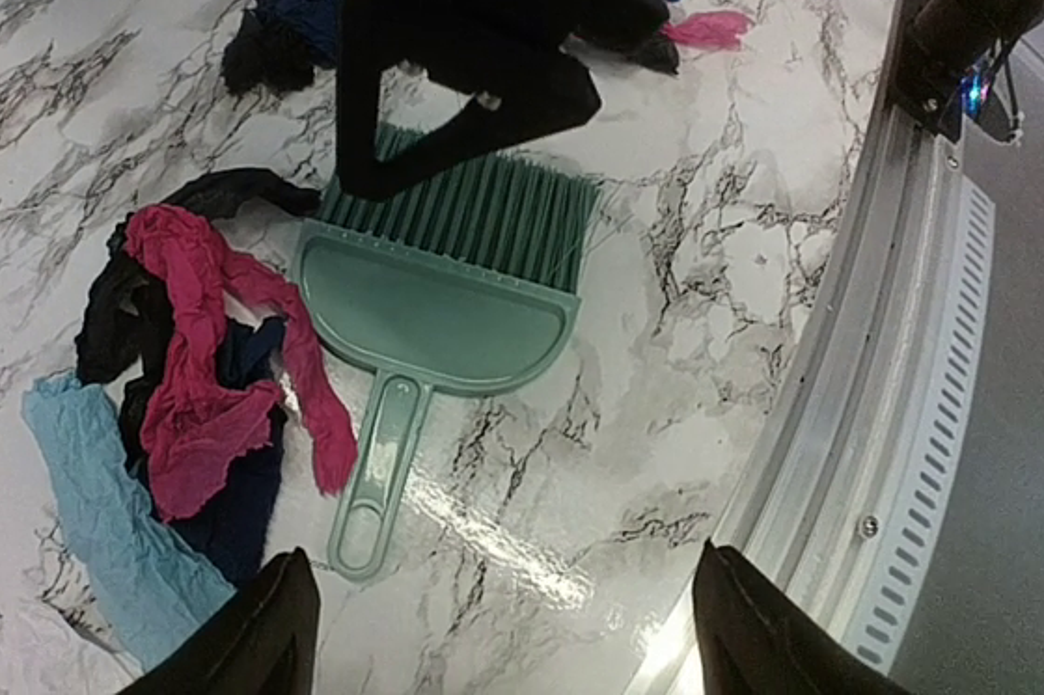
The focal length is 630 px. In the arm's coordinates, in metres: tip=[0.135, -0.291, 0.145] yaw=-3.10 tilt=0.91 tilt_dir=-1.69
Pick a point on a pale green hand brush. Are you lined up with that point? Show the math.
Pale green hand brush: pixel (440, 286)
Where the gripper would land if it went straight down: (438, 567)
Gap right in the picture ≈ -0.001 m
Gap up in the picture ≈ 0.113 m
Picture right, in the arm's axes = (cos(yaw), sin(yaw)) = (cos(-3.10), sin(-3.10)) = (-0.999, -0.042)
Picture up, in the arm's axes = (-sin(yaw), cos(yaw)) = (0.042, -0.999)
Move = gap right × picture right + gap up × picture up = -0.001 × (-0.999, -0.042) + 0.113 × (0.042, -0.999) = (0.006, -0.113) m
Target = tip + move = (0.135, -0.291) + (0.006, -0.113) = (0.141, -0.404) m
Distance to move = √(0.006² + (-0.113)²) = 0.113 m
Lined up (within 0.02 m)? 0.113 ≥ 0.02, so no
